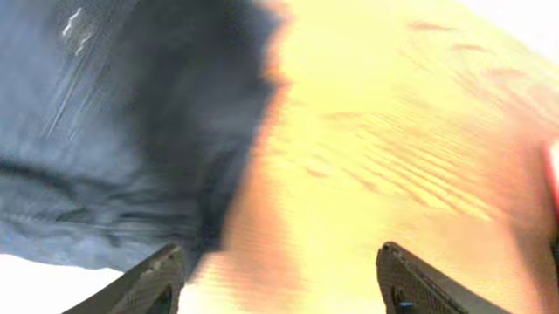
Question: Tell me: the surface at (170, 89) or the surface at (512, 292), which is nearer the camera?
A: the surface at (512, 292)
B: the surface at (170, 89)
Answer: B: the surface at (170, 89)

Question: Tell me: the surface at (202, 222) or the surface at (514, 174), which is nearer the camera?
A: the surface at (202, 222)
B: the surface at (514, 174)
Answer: A: the surface at (202, 222)

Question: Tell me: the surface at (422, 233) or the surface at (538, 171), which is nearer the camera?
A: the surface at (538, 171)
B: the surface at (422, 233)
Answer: B: the surface at (422, 233)

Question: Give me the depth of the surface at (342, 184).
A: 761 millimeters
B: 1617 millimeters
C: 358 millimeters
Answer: C: 358 millimeters

